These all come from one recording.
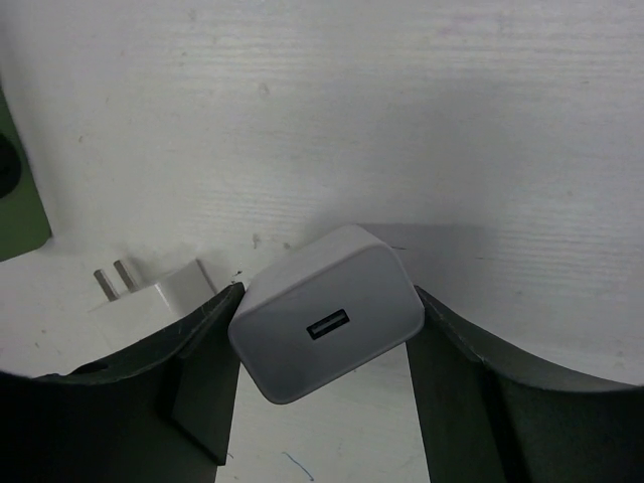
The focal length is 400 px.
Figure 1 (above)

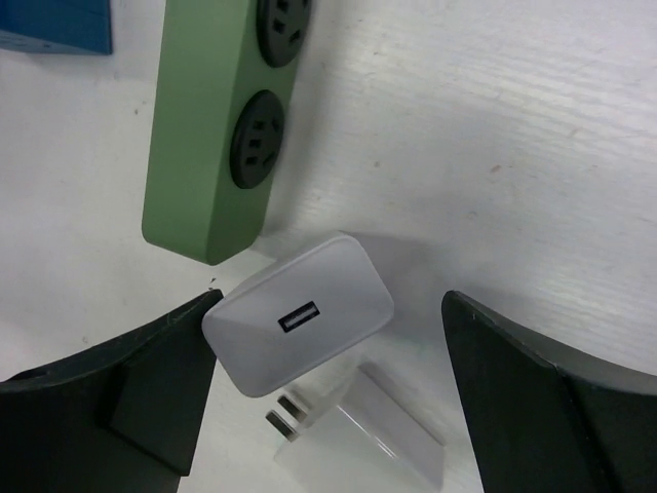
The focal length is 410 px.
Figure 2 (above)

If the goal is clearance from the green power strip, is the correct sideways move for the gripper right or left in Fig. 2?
Right.
